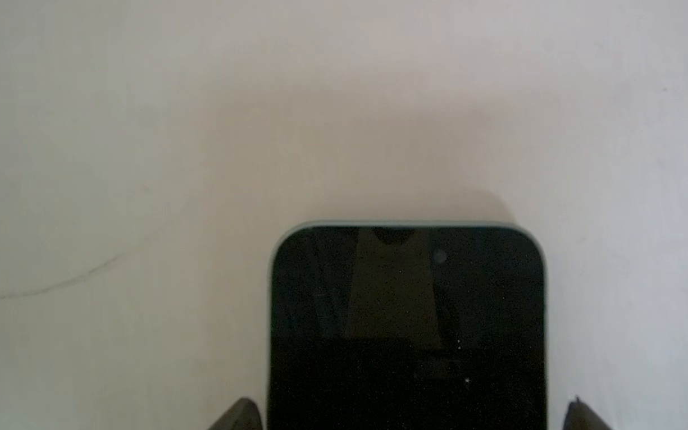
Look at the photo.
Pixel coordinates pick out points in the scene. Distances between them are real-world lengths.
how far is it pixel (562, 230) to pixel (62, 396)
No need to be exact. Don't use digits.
Fourteen centimetres.
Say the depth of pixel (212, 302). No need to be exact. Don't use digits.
Eleven centimetres.
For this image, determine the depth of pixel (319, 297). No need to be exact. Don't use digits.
Ten centimetres.
